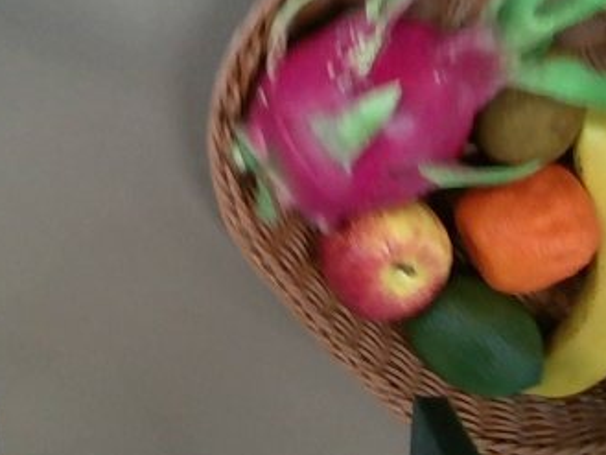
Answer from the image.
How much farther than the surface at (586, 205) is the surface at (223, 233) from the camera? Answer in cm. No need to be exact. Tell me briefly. Around 8cm deeper.
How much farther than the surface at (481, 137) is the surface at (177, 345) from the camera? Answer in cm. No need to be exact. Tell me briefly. Around 13cm deeper.
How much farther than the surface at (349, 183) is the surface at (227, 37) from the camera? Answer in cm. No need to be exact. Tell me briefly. Around 9cm deeper.
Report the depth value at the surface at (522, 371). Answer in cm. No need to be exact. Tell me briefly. Approximately 41cm.
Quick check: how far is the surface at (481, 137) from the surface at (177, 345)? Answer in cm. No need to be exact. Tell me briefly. Best guess: 26cm.
